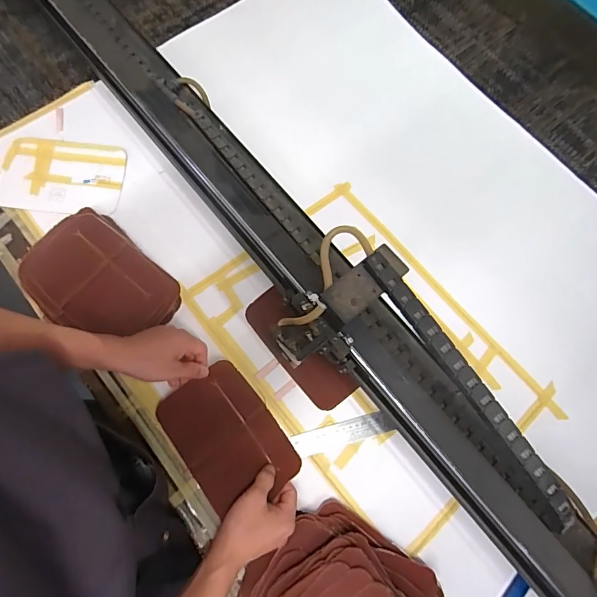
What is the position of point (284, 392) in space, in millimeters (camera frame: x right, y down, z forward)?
(-21, 137, 586)

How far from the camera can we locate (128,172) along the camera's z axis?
653 millimetres

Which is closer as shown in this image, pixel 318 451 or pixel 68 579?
pixel 68 579

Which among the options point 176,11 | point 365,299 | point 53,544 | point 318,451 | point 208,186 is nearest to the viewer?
point 53,544

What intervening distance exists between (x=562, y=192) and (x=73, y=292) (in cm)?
80.2

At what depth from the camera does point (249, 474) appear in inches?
21.48

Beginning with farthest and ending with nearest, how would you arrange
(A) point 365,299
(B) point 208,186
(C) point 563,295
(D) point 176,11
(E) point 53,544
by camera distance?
(D) point 176,11
(C) point 563,295
(B) point 208,186
(A) point 365,299
(E) point 53,544

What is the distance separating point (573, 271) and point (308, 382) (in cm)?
47.5

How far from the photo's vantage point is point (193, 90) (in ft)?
1.892

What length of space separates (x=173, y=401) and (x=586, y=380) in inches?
24.31

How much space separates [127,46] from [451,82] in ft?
1.809

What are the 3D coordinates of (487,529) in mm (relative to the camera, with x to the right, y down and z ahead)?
(193, 237, 422)

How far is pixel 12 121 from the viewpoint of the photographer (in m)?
0.654

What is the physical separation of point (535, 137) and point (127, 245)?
727 millimetres

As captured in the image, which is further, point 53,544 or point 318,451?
point 318,451

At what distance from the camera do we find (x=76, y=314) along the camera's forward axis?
55.8cm

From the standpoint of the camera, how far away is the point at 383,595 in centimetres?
46.5

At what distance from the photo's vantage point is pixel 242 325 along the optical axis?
0.607m

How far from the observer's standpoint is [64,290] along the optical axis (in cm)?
56.6

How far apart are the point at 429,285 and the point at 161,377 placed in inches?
16.78

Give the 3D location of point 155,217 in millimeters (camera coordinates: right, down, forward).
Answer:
(-232, -131, 637)

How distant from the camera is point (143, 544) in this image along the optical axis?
43.3cm

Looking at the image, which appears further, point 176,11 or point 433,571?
point 176,11
